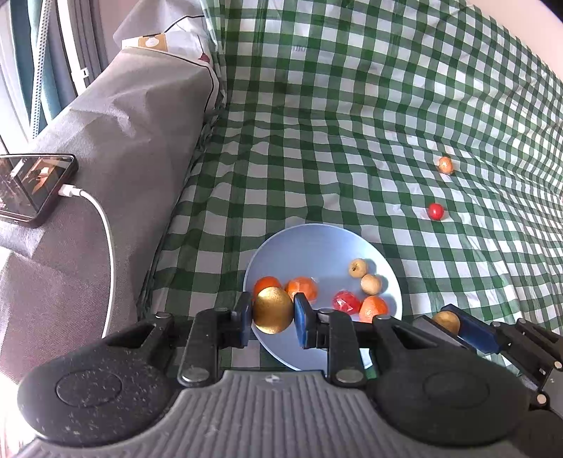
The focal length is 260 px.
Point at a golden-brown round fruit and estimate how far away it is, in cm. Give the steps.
Pixel: (272, 309)
Endpoints: (273, 286), (273, 333)
Size in the image = 333 - 286 = 47 px
Actual size ≈ 2.6 cm
Depth = focal length · actual size / size in the image = 260 · 2.6 / 47 = 14.4 cm
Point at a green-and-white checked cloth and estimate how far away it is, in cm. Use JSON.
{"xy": [348, 99], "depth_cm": 52.9}
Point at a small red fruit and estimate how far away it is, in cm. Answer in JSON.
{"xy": [345, 301], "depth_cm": 28.6}
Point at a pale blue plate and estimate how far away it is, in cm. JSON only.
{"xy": [319, 252], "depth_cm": 34.3}
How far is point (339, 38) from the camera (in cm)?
43.6
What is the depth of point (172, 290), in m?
0.286
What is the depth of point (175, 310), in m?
0.273
